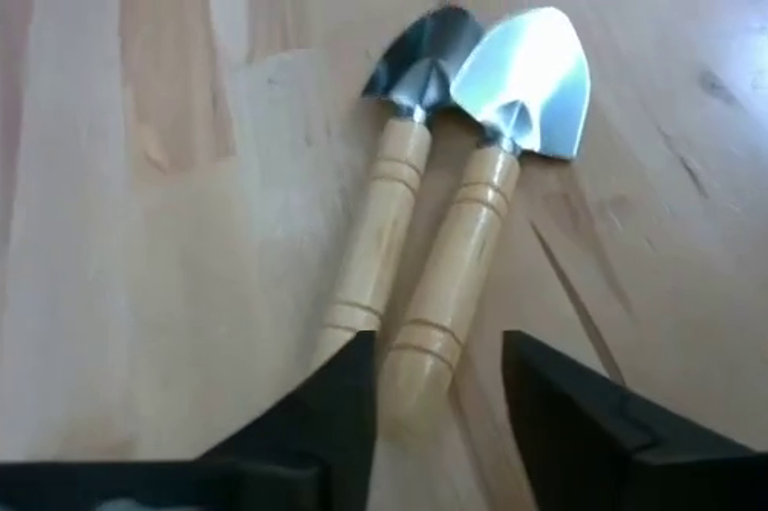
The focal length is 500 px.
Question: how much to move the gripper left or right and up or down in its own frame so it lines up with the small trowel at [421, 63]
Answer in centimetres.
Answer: Move 0.4cm left and 6.3cm up.

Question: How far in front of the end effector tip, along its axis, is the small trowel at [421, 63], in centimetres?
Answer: 8.6cm from the fingertips.

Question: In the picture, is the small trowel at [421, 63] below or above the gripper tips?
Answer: The small trowel at [421, 63] appears above the gripper tips in the picture.

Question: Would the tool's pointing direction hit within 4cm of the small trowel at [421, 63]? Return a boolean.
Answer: False

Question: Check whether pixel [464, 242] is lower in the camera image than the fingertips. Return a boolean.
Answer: False.

